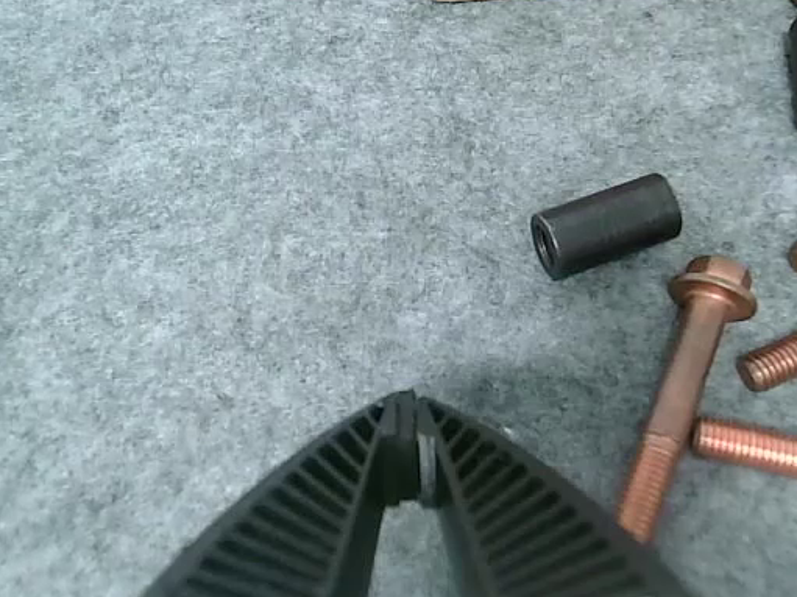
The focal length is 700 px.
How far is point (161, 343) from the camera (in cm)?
18.1
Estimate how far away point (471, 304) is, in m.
0.182
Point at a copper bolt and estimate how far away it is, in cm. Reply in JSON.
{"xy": [713, 295], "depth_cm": 16.4}
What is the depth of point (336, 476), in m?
0.105
